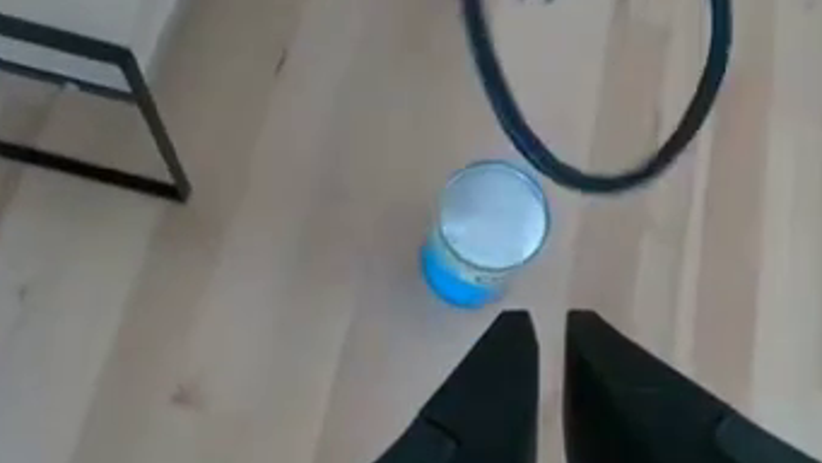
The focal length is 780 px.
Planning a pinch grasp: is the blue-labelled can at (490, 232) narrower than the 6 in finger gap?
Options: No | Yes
Yes
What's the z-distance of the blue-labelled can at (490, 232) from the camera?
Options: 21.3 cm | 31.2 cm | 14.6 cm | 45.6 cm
45.6 cm
